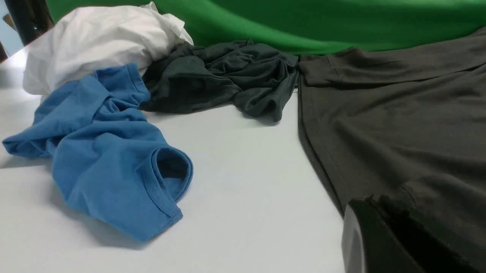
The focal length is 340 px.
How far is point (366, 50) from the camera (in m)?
0.646
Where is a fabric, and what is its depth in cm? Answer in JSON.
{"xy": [240, 72], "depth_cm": 52.5}
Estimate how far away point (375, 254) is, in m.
0.086
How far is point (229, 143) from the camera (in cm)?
43.6
